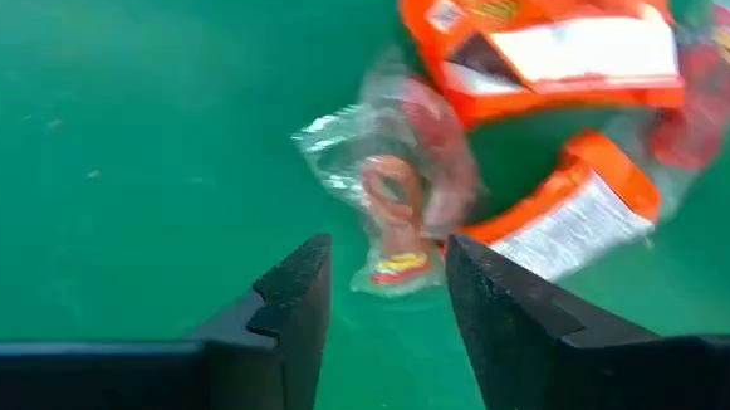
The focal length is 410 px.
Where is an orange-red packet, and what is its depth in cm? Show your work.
Pixel: (540, 34)
Edges: (420, 51), (670, 25)
Span in pixels = √((670 − 420)² + (51 − 25)²) = 251 px
Real span ≈ 7.7 cm
Distance from the camera = focal length × real span / span in pixels = 410 × 7.7 / 251 = 12.6 cm
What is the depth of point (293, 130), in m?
0.155
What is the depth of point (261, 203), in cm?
16.5
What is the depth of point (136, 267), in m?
0.180
